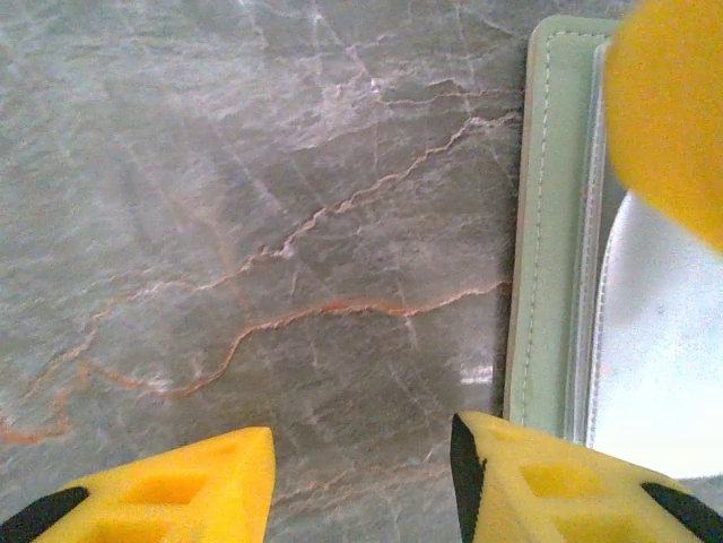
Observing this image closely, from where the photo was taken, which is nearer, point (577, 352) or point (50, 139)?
point (50, 139)

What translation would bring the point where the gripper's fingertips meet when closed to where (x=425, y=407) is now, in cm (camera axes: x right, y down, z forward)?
(1.5, -0.3, 1.2)

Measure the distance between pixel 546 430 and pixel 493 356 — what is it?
0.025m

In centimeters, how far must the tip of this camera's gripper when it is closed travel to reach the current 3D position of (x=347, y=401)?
1.1

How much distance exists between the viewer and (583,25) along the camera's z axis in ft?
0.316

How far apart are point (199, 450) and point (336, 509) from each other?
4.6 centimetres

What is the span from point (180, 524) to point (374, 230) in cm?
6.4

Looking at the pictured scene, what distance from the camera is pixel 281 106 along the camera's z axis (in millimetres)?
91

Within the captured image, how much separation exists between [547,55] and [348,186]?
5.2 centimetres

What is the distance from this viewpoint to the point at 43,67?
84mm

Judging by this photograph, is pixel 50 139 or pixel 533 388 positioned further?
pixel 533 388

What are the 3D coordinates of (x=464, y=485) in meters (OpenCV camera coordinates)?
(0.020, 0.040, 0.083)

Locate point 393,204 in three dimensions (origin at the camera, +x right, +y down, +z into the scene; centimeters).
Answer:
(0.8, -1.5, 9.7)

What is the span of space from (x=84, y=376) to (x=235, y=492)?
48 mm

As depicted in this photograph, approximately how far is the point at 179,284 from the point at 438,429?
6.9cm

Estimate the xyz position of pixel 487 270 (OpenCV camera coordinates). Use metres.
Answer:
(0.030, 0.000, 0.102)

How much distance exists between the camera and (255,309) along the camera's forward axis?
9.6 centimetres

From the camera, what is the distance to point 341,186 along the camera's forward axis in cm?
9.5

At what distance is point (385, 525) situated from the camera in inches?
4.30

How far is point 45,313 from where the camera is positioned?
0.297 feet

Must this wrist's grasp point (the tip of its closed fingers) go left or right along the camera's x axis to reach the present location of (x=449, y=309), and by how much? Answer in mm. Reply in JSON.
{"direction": "right", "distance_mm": 20}

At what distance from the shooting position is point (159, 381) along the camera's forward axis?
0.096m

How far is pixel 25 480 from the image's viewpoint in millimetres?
95

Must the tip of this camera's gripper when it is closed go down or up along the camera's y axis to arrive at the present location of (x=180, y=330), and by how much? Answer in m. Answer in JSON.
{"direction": "up", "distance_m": 0.022}
